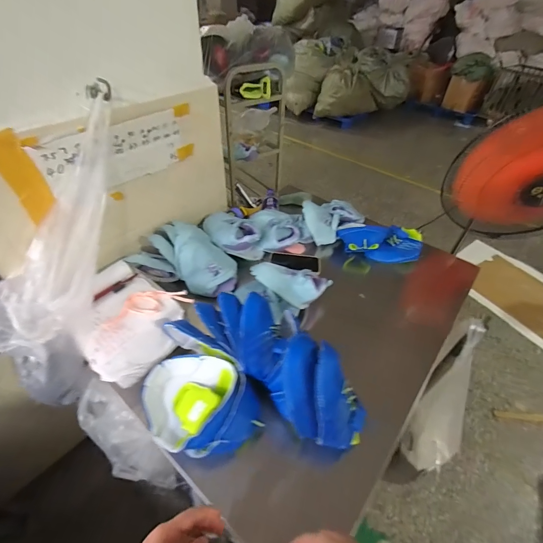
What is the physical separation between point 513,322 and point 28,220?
2.296 metres

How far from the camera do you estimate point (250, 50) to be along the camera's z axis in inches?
44.78

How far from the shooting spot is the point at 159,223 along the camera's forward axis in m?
0.905

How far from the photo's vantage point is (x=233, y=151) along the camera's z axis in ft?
4.456

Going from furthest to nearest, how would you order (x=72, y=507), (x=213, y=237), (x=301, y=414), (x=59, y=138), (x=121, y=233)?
(x=72, y=507) > (x=213, y=237) > (x=121, y=233) > (x=59, y=138) > (x=301, y=414)

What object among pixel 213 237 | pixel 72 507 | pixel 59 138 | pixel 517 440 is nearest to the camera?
pixel 59 138

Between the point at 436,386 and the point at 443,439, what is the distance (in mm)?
166

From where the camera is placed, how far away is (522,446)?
136.3 centimetres

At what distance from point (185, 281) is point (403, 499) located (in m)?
1.183

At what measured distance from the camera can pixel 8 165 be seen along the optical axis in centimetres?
56.9

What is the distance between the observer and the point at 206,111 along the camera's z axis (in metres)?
0.836

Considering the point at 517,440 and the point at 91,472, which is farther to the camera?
the point at 517,440

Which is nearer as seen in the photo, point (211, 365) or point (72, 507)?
point (211, 365)

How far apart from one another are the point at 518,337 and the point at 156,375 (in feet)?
6.688

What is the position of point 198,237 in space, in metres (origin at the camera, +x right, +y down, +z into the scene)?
(-0.215, -0.098, 0.890)

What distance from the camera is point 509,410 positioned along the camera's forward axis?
1453mm

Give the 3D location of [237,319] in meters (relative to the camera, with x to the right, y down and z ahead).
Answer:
(-0.071, 0.102, 0.642)

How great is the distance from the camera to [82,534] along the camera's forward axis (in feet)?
3.377

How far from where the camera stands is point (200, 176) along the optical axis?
93.5 centimetres

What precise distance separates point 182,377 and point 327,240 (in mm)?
634

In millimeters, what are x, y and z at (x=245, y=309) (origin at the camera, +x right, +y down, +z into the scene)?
(-55, 82, 654)

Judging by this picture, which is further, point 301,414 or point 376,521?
point 376,521

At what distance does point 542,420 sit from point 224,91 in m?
2.026
